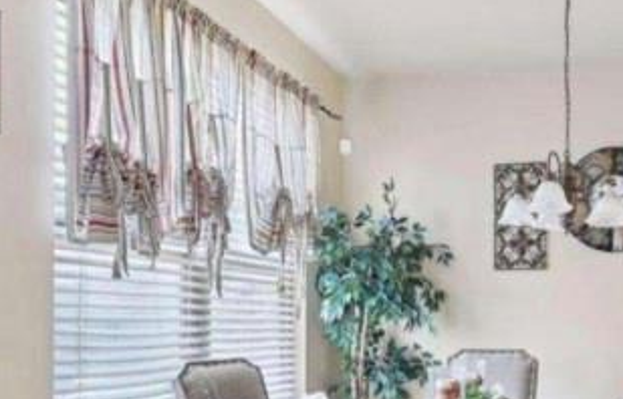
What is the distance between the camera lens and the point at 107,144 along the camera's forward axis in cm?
246

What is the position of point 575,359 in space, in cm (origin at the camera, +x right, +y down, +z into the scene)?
(156, 95, 415)

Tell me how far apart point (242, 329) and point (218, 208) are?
82 centimetres

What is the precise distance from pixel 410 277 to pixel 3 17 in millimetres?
2609

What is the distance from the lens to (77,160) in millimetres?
2384

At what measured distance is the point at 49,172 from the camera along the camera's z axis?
240cm

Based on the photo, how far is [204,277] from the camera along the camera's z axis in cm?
329

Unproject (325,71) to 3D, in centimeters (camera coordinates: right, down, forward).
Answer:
(10, -76, 460)

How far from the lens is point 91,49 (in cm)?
248

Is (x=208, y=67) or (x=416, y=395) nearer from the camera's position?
(x=208, y=67)

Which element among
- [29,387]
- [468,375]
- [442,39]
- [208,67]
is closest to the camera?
[29,387]

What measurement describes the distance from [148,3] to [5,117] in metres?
0.75

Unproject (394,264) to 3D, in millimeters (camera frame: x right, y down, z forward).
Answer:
(470, 371, 4159)

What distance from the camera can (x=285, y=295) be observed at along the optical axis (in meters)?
4.05

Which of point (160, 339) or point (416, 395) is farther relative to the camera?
point (416, 395)

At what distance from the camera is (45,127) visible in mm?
2406

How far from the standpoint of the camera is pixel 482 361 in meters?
3.45

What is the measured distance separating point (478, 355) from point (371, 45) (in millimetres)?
1866

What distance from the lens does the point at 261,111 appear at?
3662 mm

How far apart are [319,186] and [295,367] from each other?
42.4 inches

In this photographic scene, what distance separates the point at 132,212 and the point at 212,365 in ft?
2.20

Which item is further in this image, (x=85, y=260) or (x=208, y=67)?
(x=208, y=67)

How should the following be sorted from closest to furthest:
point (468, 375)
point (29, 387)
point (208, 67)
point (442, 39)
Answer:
point (29, 387), point (468, 375), point (208, 67), point (442, 39)
